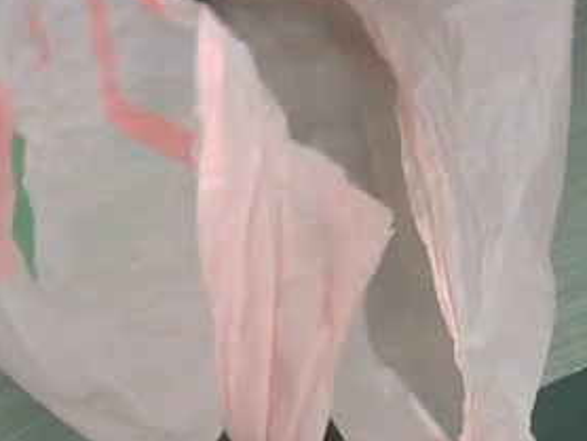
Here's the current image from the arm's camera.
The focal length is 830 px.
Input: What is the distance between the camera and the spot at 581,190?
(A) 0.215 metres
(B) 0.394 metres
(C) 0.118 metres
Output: B
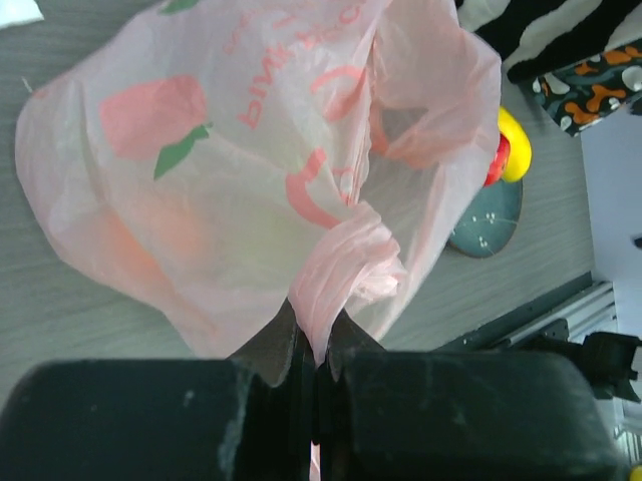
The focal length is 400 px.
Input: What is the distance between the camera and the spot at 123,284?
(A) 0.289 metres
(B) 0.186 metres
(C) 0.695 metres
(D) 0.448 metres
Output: A
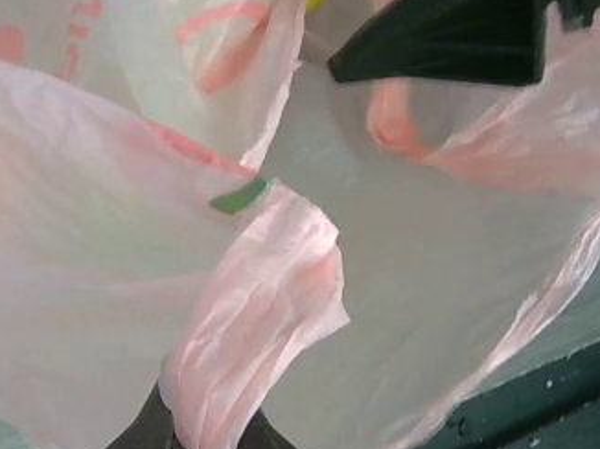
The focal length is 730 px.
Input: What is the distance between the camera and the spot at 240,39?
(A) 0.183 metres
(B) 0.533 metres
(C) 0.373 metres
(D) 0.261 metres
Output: D
